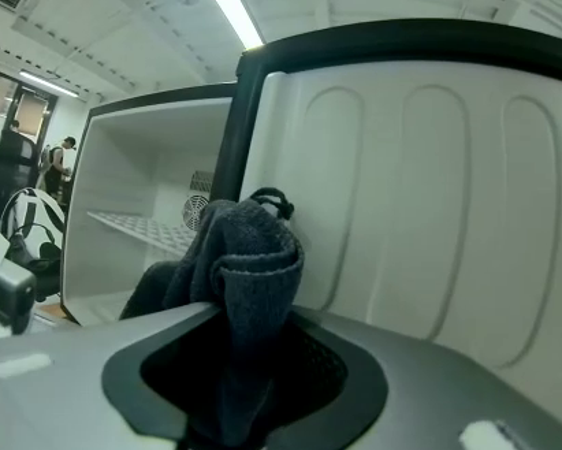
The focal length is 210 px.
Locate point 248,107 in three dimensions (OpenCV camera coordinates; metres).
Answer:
(-0.022, -0.086, 0.136)

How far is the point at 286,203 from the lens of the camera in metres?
0.126

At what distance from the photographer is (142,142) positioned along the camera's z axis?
0.401 metres

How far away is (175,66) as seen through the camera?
2.229 metres

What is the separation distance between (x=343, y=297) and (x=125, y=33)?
3.369m

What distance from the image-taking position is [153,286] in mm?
124

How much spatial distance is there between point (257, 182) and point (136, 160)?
45.9 centimetres

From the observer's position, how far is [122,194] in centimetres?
40.1

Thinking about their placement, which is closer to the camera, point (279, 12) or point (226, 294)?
point (226, 294)

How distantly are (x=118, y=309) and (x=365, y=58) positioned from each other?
0.581 m

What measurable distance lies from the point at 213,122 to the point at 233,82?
0.240 ft

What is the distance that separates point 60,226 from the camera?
748 millimetres

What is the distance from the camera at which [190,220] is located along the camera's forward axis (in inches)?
17.35

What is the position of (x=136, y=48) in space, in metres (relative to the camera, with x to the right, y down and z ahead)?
(-1.911, -2.400, 1.783)

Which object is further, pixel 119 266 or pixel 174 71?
pixel 174 71

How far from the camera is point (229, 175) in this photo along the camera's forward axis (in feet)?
0.461

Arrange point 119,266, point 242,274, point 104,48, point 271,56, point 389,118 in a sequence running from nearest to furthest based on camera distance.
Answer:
point 242,274 → point 389,118 → point 271,56 → point 119,266 → point 104,48

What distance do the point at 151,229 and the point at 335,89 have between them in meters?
0.386

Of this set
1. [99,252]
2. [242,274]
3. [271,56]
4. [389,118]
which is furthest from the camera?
[99,252]

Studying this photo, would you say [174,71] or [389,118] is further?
[174,71]

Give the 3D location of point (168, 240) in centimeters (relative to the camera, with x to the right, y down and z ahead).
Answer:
(-18.0, 2.7, 30.4)

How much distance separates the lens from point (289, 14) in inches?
53.27

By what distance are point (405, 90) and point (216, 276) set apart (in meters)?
0.149
